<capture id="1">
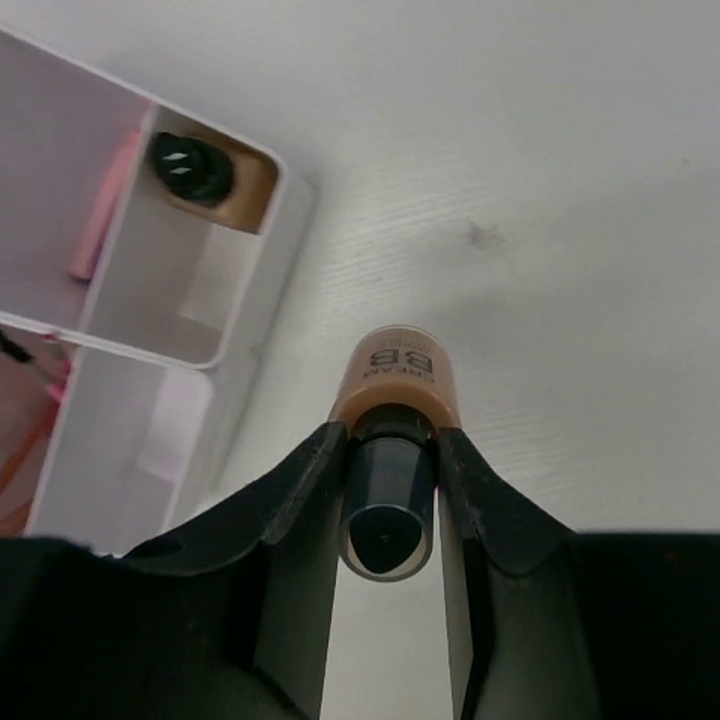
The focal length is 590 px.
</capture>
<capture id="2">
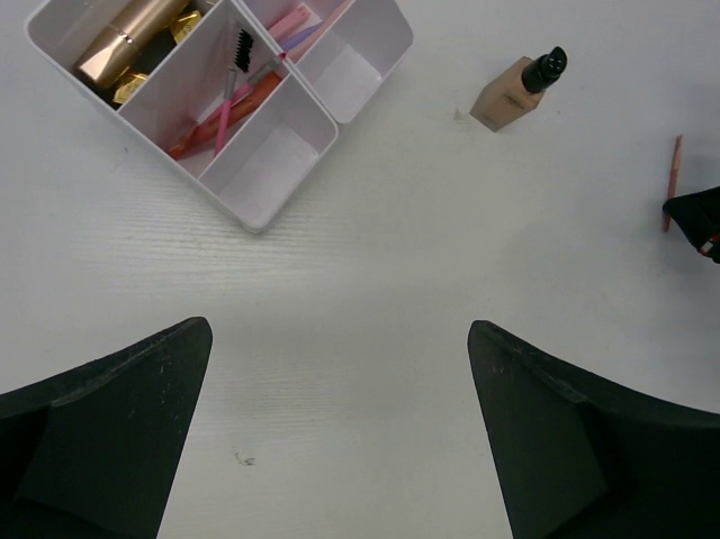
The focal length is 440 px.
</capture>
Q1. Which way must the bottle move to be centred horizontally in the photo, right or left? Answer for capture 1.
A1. right

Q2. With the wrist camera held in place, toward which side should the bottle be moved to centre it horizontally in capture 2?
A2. left

